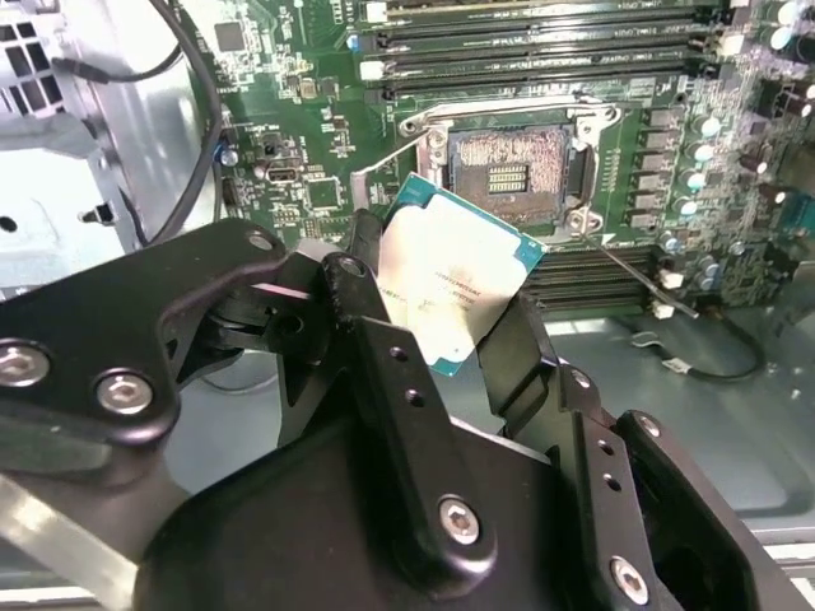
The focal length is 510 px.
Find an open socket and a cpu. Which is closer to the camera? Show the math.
Open socket: pixel (510, 172), depth ~ 24.8 cm
Cpu: pixel (448, 285), depth ~ 14.5 cm
Compare the depths: 14.5 < 24.8
Closer: cpu
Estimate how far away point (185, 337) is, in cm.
8.8
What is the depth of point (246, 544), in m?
0.056
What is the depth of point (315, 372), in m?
0.100
